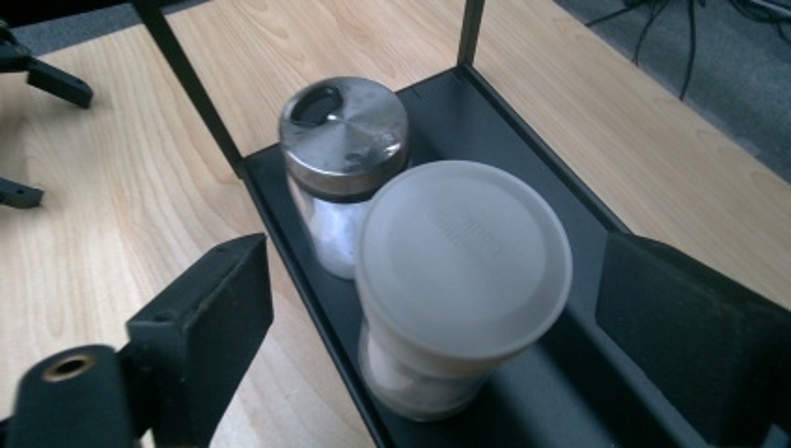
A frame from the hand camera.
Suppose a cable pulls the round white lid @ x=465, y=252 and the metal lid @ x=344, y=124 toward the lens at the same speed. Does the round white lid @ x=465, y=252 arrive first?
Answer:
Yes
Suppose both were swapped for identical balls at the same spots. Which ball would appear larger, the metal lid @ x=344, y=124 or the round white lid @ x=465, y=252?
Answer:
The round white lid
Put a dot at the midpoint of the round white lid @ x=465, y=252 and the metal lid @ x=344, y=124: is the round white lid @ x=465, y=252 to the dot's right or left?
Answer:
Right
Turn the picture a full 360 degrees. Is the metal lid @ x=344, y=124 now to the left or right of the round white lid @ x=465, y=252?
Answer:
Left
